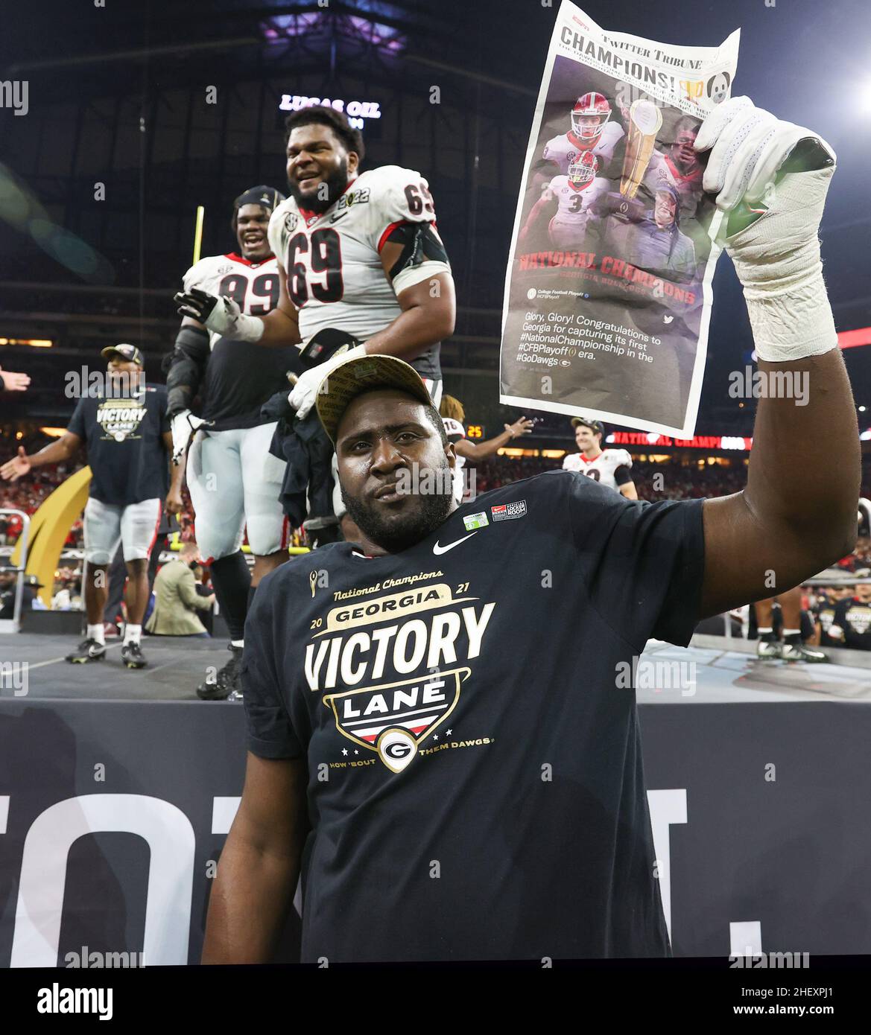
Q1. For this image, is the white football jersey located at x=348, y=251 less than 4.9 meters away from the camera? (Y/N)
A1. Y.

Q2. Relative to the white glove located at x=776, y=228, how far back does pixel x=694, y=94 sit?
A2. By about 0.86 meters.

Q3. camera to pixel x=772, y=445 distance pls
A3. 1.19 meters from the camera.

Q4. Say whether pixel x=626, y=80 is located less than 1.5 meters from the camera that shot this. (Y/N)
A4. N.

